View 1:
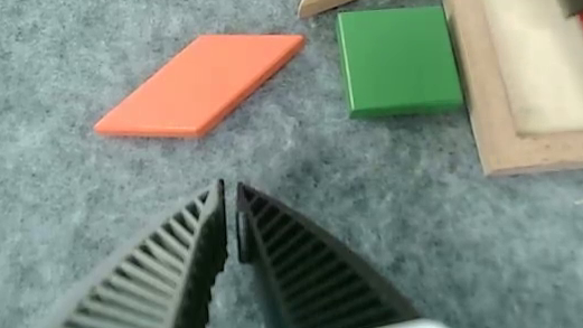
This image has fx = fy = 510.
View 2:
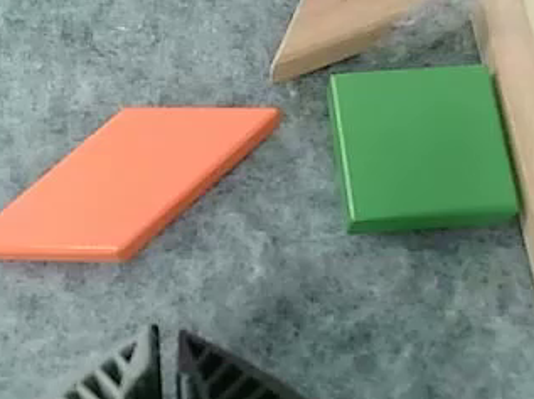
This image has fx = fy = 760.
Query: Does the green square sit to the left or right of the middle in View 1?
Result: Right.
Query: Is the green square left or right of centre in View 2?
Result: Right.
